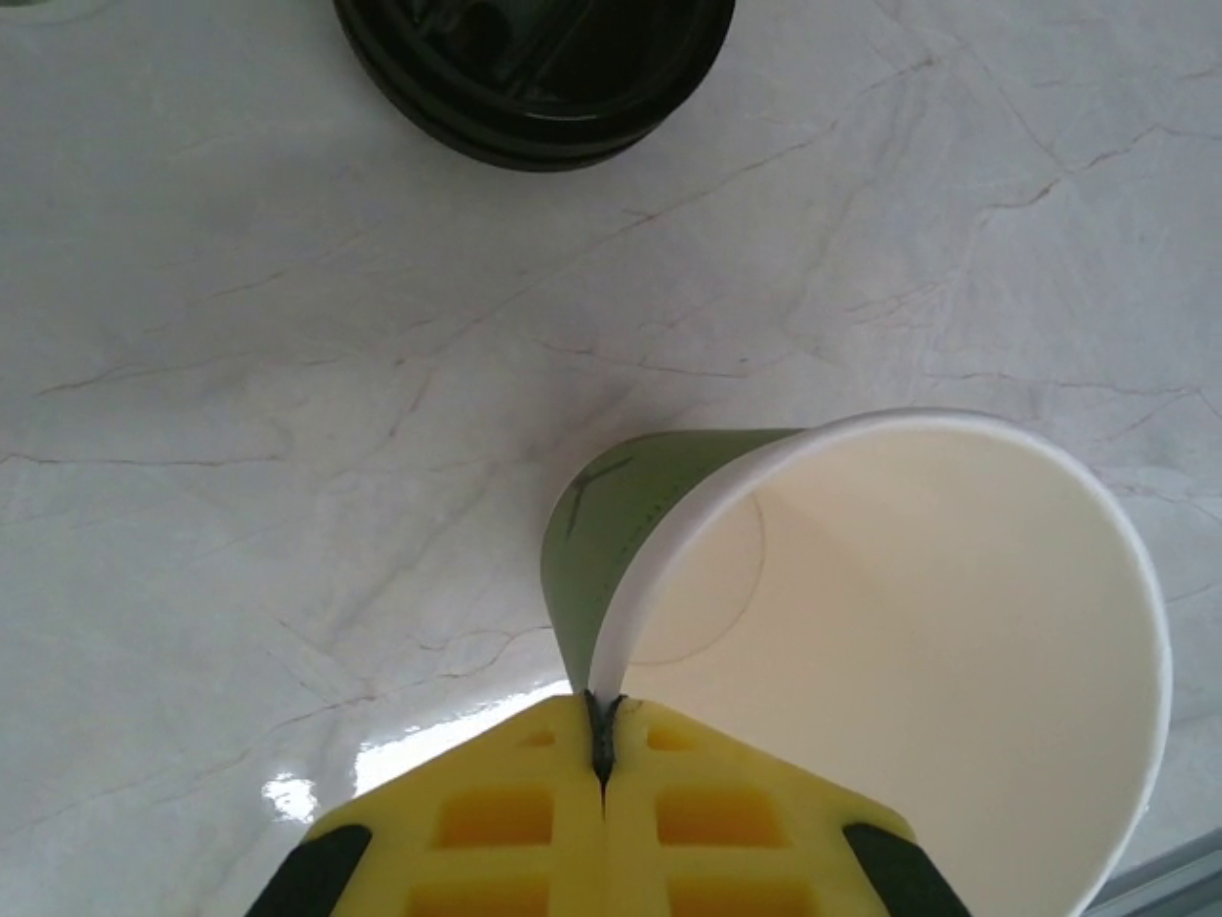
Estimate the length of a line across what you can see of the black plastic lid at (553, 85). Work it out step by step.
Real size ≈ 7.0 cm
Opposite edges: (379, 85), (697, 85)
Apparent size = 697 − 379 = 318 px
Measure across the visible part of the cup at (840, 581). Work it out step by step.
Real size ≈ 12.6 cm
Opposite edges: (610, 450), (1158, 761)
Apparent size = √((1158 − 610)² + (761 − 450)²) = 630 px
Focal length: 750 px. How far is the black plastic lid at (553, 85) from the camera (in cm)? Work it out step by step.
Distance from the camera = focal length × real size / apparent size = 750 × 7.0 / 318 = 16.5 cm
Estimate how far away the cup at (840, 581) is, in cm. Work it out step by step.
Distance from the camera = focal length × real size / apparent size = 750 × 12.6 / 630 = 15.0 cm
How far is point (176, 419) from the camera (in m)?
0.18
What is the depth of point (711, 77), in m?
0.20
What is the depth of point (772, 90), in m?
0.20
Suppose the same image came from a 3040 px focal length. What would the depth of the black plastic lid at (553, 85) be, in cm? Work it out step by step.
Distance from the camera = focal length × real size / apparent size = 3040 × 7.0 / 318 = 66.9 cm
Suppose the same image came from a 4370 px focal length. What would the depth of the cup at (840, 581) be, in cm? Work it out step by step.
Distance from the camera = focal length × real size / apparent size = 4370 × 12.6 / 630 = 87.4 cm
